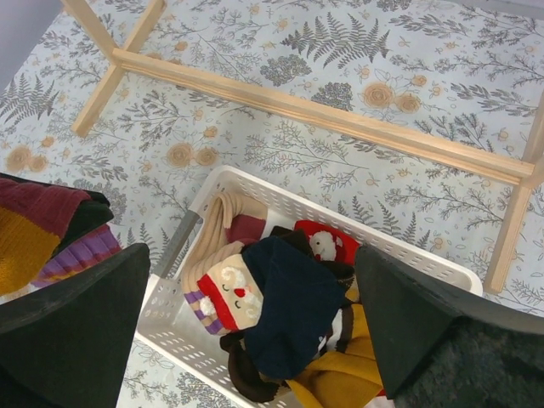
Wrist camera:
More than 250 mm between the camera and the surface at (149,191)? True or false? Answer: True.
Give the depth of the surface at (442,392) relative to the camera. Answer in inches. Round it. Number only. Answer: 3
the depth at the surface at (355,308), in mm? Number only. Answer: 364
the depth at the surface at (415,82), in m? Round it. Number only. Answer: 0.51
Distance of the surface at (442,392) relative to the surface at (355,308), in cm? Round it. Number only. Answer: 29
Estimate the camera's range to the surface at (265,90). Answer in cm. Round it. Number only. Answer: 49
